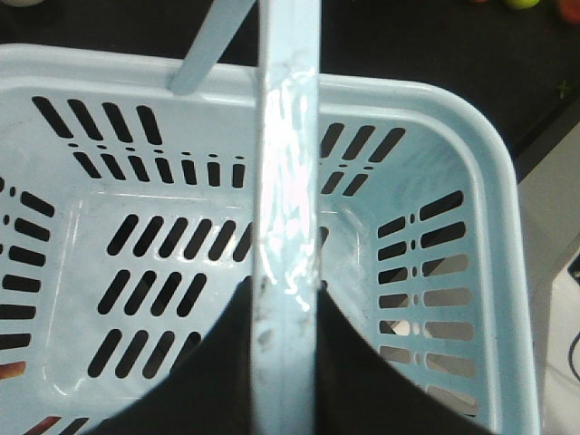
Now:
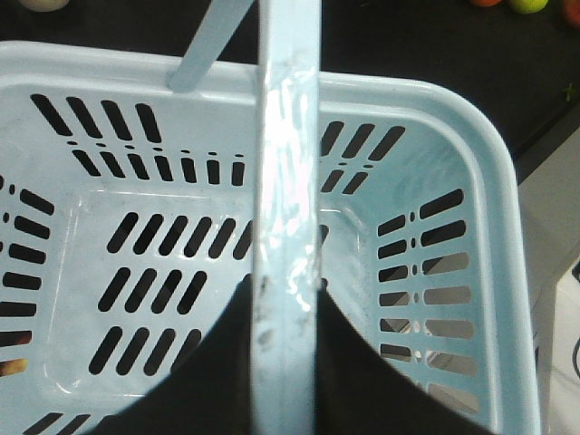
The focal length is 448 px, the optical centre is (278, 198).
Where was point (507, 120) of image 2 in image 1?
[502, 118]
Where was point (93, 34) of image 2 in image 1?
[78, 33]
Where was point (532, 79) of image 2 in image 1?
[527, 76]
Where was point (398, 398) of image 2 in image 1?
on the gripper
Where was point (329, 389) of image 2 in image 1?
on the gripper
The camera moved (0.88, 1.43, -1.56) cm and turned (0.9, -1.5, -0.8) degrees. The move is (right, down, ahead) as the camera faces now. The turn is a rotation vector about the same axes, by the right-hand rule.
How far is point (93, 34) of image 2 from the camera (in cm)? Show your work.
Same point in image 1: (78, 33)
Lens distortion: small
With the camera's turn undone = (78, 33) rotated by (-0.9, 1.5, 0.8) degrees = (95, 40)
Shift in y = 40 - 34 = 6 px, too small to triangulate
Estimated depth: about 60.8 cm
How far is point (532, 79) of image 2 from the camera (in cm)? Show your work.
Same point in image 1: (527, 76)
Lens distortion: small
With the camera's turn undone = (527, 76) rotated by (-0.9, 1.5, 0.8) degrees = (543, 85)
Shift in x = 543 - 532 = 11 px
Pixels from centre = 543 - 278 = 265 px
Depth = (focal length * move right - pixels from centre * move ahead) / shift = (448 * 0.88 - 265 * (-1.56)) / 11 = (394.24 - (-413.4)) / 11 = 807.64 / 11 = 73.4 cm
